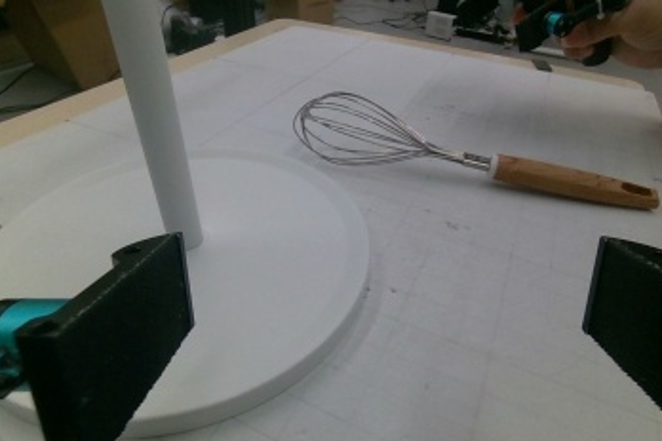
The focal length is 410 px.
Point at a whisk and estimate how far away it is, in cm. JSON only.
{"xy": [347, 128], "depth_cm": 38.0}
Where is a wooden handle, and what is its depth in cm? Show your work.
Pixel: (548, 177)
Edge pixels: (494, 166), (660, 201)
Apparent size = √((660 − 494)² + (201 − 166)²) = 170 px
Actual size ≈ 12.1 cm
Distance from the camera = focal length × actual size ÷ apparent size = 410 × 12.1 ÷ 170 = 29.2 cm
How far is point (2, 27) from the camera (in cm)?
206.6
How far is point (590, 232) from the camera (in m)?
0.28
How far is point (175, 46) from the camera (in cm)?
219.0
